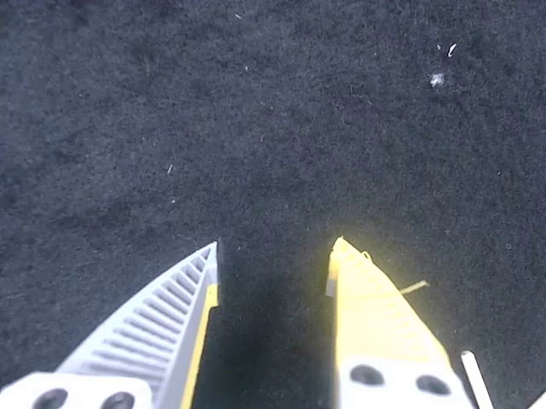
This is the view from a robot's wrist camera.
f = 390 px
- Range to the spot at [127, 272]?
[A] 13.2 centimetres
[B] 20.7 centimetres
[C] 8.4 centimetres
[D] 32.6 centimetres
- A
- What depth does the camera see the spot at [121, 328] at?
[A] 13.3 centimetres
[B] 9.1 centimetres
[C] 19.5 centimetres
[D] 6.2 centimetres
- B
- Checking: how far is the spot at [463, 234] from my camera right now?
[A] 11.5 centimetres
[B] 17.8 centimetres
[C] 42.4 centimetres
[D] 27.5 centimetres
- B
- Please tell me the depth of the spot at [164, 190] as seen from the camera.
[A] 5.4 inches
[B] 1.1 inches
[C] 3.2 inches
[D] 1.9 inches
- A
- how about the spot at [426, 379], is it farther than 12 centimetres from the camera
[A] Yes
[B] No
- B
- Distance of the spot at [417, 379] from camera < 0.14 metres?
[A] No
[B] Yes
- B
